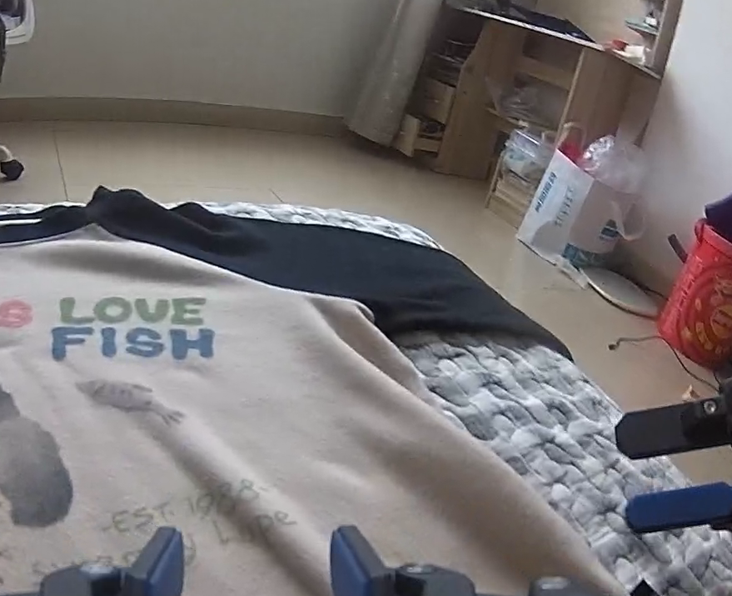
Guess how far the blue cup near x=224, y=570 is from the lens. No blue cup visible.
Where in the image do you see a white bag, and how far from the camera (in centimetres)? x=571, y=207, 187 centimeters
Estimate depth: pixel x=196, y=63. 225 centimeters.
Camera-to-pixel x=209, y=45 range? 224 centimeters.
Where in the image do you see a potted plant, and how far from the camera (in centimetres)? No potted plant in view.
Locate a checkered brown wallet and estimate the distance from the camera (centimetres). Not visible.
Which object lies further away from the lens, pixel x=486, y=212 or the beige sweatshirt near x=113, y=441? Pixel x=486, y=212.
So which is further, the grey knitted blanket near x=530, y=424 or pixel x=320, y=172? Pixel x=320, y=172.
